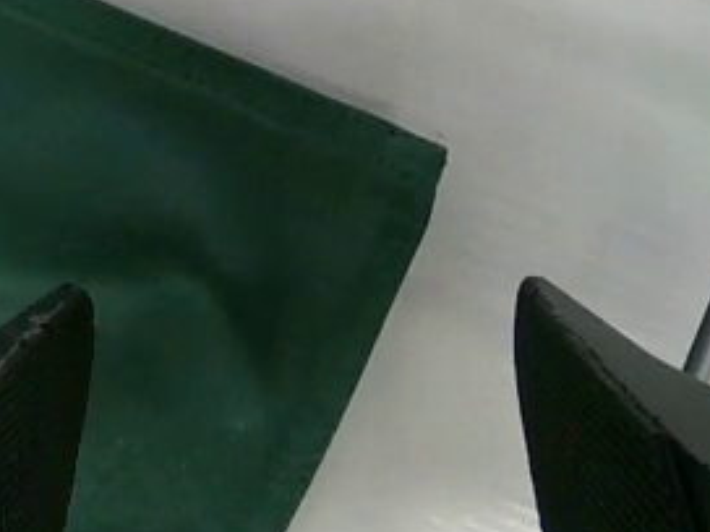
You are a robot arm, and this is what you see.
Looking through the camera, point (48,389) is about 4.9 inches away.
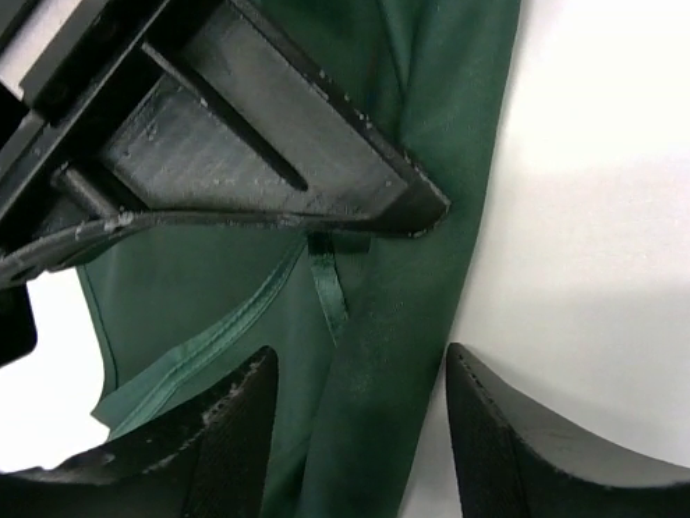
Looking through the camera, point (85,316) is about 12.6 inches away.
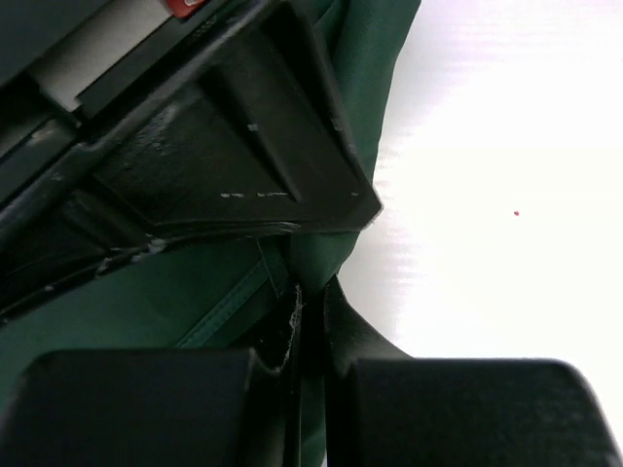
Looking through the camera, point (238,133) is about 3.7 inches away.
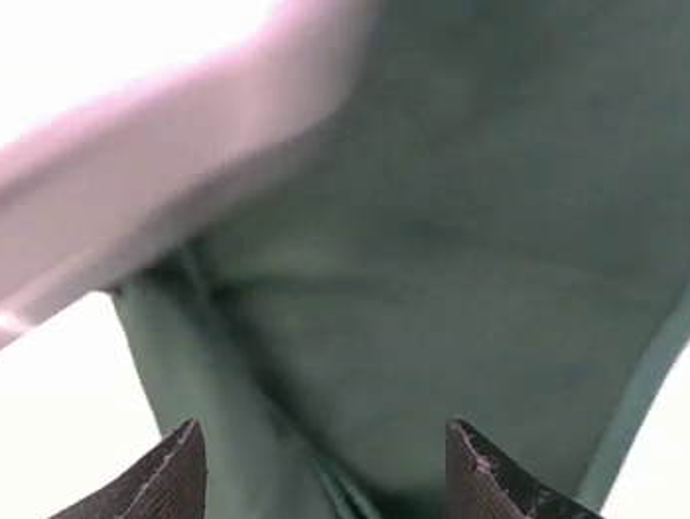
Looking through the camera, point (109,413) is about 8.7 inches away.
